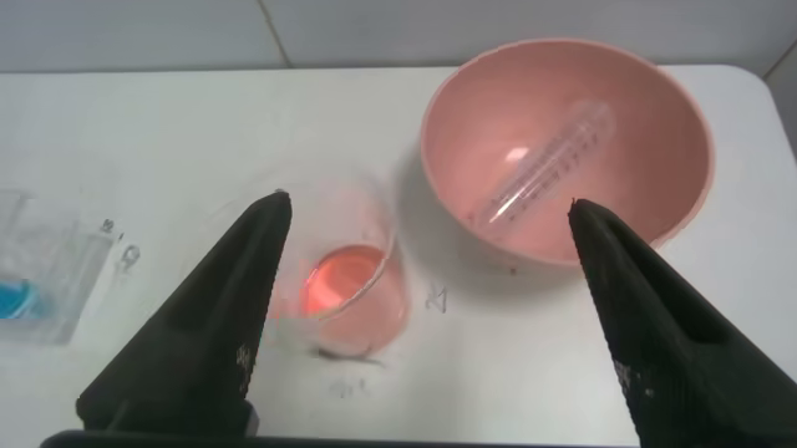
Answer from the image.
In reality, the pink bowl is fifteen centimetres wide.
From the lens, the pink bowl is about twenty-four centimetres away.
